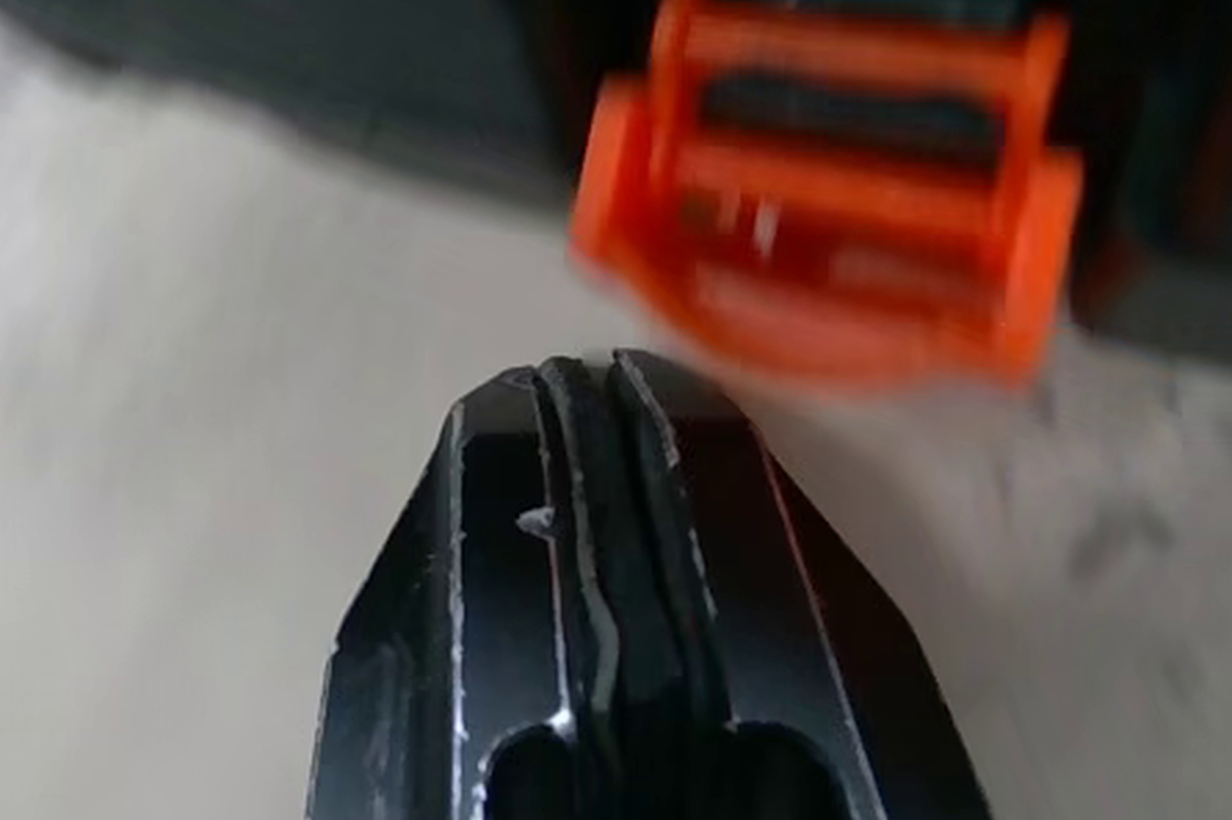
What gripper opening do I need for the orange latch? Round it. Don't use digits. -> one inch
